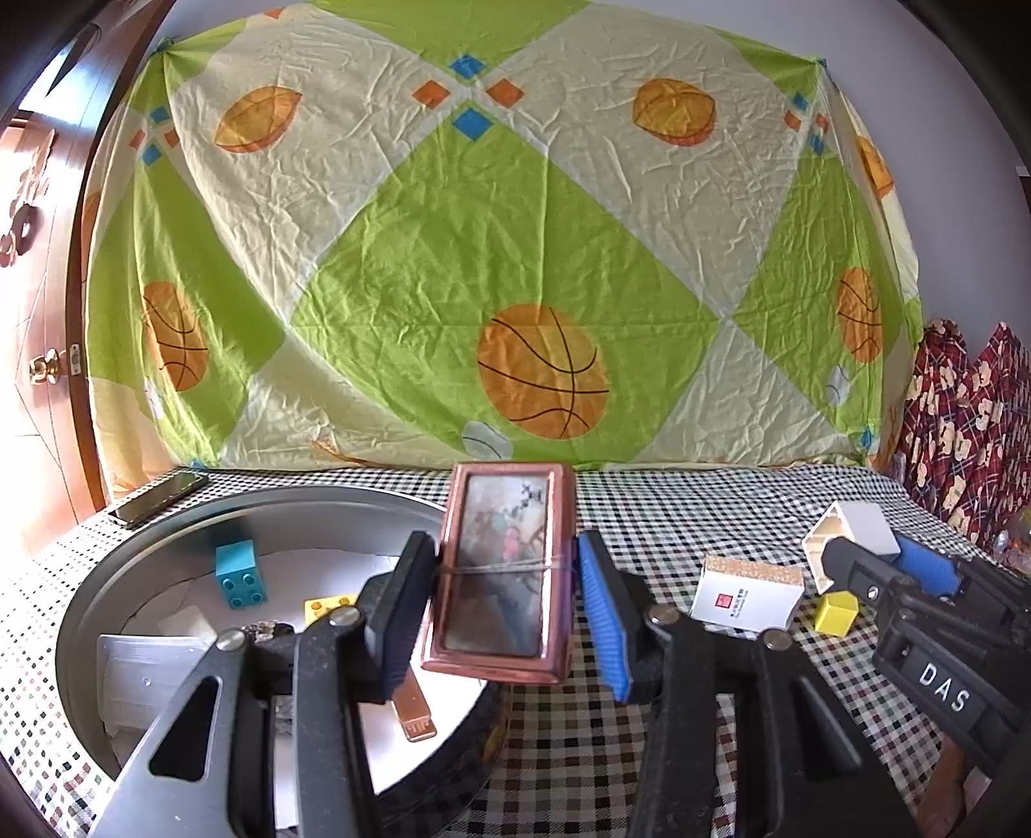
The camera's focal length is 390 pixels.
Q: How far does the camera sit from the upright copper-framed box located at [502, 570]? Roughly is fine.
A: From where the picture was taken, the upright copper-framed box located at [502, 570] is about 11 centimeters away.
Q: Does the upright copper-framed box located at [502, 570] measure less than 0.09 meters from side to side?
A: yes
